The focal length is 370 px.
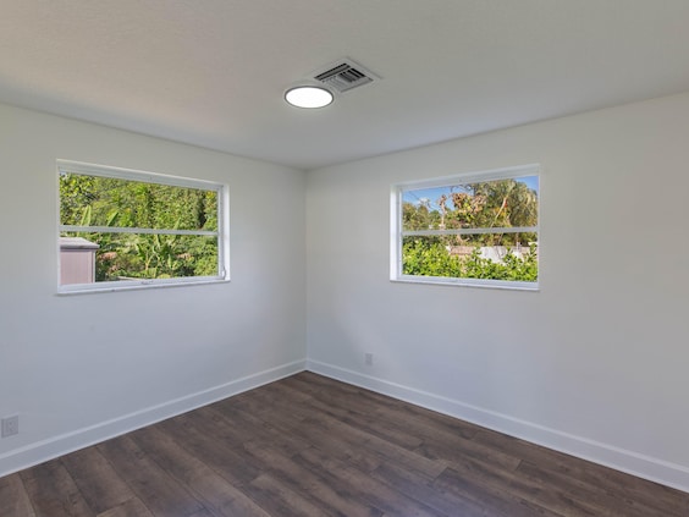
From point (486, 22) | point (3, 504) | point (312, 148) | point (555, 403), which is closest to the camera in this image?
point (486, 22)

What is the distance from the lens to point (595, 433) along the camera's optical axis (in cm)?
246

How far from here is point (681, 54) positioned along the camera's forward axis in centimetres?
173

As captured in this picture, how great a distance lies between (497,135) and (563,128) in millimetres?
463

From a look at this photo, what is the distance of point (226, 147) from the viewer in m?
3.37

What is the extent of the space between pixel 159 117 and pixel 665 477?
4052 millimetres

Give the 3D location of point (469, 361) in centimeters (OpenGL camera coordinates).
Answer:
(106, -87, -306)

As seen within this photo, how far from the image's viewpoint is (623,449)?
2357 millimetres

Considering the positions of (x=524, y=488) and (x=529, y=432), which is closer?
(x=524, y=488)

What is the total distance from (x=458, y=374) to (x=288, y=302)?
6.62 ft

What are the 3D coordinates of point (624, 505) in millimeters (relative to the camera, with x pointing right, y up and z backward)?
(1583, -1393, -2033)

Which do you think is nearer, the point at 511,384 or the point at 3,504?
the point at 3,504

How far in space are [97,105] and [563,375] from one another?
12.0 feet

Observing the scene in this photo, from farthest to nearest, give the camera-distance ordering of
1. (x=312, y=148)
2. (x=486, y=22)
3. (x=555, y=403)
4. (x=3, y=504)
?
(x=312, y=148) → (x=555, y=403) → (x=3, y=504) → (x=486, y=22)

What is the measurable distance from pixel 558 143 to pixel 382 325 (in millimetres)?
2177

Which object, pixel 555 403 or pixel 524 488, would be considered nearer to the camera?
pixel 524 488

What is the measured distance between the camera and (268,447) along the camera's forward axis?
2703 mm

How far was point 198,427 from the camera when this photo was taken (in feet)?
9.90

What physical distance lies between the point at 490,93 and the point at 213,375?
10.8ft

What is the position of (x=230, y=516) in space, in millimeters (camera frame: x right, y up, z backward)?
(-626, -1415, -2015)

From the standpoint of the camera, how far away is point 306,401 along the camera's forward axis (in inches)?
138

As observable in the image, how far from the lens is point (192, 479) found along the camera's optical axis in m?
2.33

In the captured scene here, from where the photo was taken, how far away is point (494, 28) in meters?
1.56
